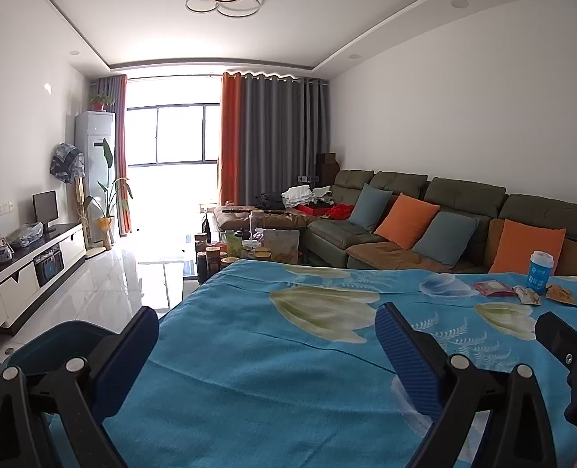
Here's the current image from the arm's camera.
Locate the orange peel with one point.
No orange peel visible.
Looking at this photo, is the blue floral cloth located at (265,407) farther from the camera than the spot at pixel (194,21)? Return a boolean.
False
